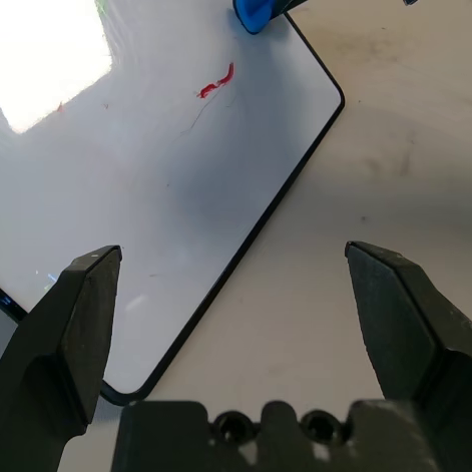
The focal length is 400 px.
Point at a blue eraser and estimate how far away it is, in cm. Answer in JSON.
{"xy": [250, 19], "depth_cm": 28.1}
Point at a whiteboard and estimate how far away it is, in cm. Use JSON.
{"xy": [54, 129], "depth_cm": 19.3}
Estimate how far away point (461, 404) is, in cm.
7.2
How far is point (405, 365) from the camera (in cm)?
8.3
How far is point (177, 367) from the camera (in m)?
0.19
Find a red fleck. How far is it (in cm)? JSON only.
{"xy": [227, 77], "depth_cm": 26.5}
